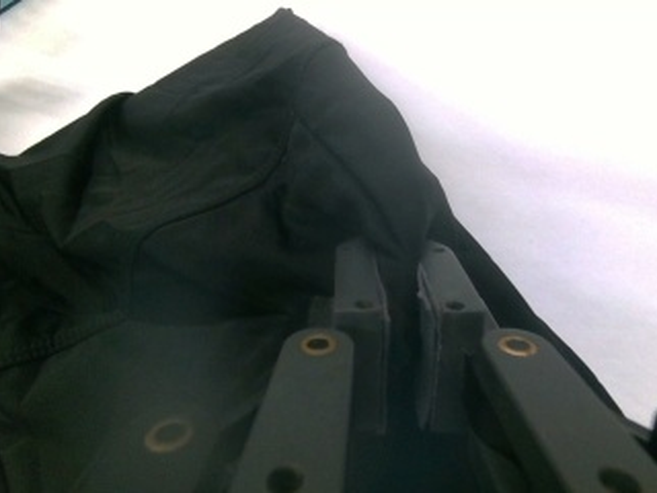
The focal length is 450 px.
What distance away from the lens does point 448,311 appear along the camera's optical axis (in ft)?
0.248

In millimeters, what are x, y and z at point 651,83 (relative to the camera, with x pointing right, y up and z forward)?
(139, 70, 183)

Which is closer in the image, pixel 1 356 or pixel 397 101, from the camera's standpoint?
pixel 1 356

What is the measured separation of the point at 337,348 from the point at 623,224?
13.6 centimetres

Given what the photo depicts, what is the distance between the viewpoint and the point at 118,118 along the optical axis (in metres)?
0.203

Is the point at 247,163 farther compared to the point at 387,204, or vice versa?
the point at 247,163

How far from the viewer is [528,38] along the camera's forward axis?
8.38 inches

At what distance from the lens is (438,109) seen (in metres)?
0.202

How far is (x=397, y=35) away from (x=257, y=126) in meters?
0.110

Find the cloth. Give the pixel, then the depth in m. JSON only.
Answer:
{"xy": [171, 235], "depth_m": 0.163}

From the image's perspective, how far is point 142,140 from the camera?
0.636ft

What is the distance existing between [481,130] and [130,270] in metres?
0.153

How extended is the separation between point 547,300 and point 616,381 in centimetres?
3.1

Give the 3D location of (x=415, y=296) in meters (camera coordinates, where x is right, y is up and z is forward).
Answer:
(0.019, -0.011, 0.098)

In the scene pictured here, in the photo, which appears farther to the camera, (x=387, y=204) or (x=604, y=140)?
(x=604, y=140)

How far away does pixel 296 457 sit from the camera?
50mm

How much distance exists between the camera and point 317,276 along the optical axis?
0.470 ft

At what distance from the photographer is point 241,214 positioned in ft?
0.535
